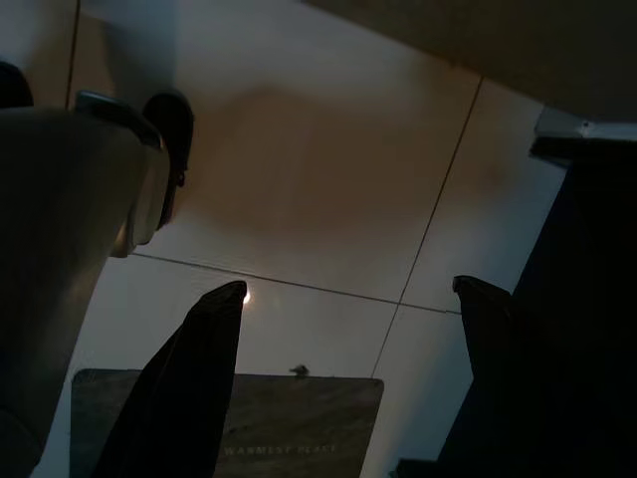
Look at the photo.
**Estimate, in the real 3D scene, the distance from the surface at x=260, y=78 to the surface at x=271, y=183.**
15.5 centimetres.

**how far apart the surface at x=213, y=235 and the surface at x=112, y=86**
24.9 centimetres.

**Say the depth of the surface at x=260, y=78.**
56.7 centimetres.

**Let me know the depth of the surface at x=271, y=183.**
62.7 centimetres.

